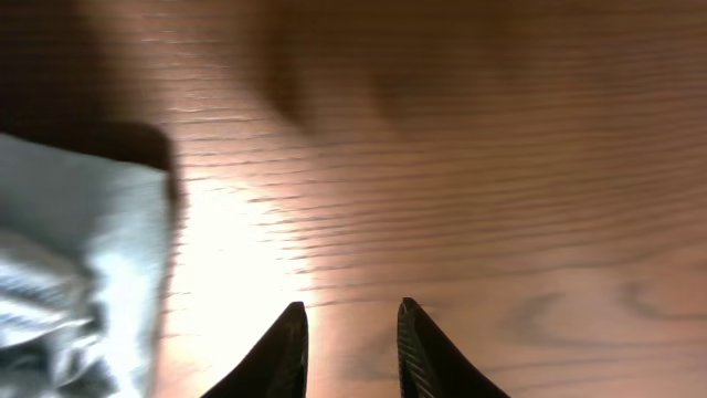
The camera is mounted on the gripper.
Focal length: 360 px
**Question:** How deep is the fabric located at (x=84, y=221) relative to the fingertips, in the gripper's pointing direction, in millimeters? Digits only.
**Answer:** 48

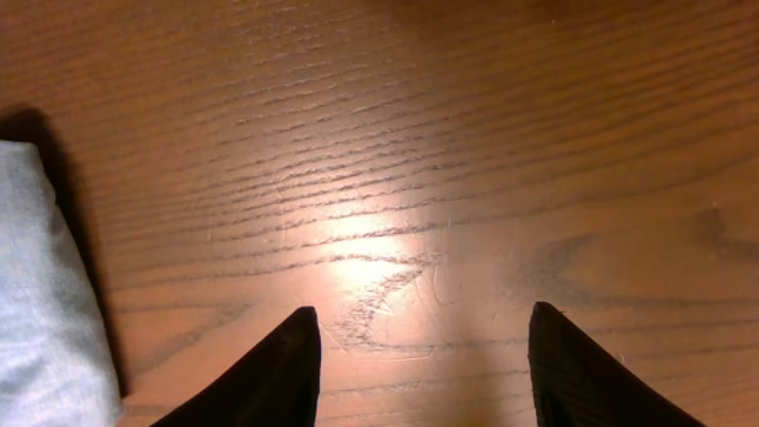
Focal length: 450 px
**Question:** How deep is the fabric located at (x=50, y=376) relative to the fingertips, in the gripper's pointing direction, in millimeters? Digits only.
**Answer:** 91

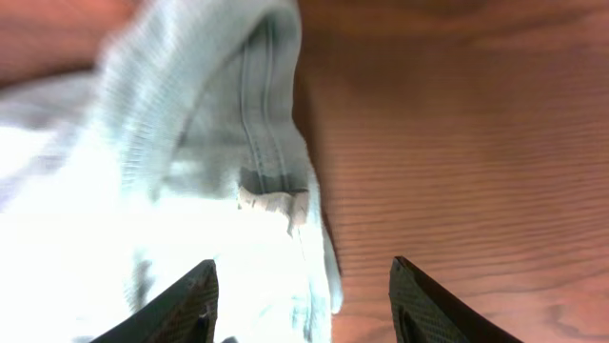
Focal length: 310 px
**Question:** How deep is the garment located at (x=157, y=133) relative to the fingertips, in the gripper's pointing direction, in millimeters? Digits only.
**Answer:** 71

